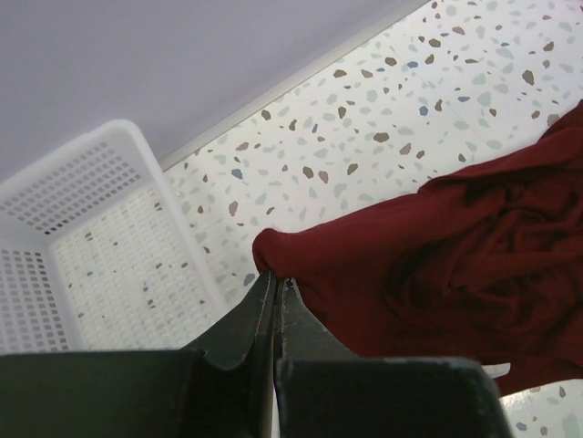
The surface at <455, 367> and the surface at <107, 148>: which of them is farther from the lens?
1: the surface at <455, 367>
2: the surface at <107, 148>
2
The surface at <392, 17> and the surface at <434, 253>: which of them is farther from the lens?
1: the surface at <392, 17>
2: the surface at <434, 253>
1
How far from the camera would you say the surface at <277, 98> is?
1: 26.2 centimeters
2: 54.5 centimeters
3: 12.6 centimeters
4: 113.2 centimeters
2
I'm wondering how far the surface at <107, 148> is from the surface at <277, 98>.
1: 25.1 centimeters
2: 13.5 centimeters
1
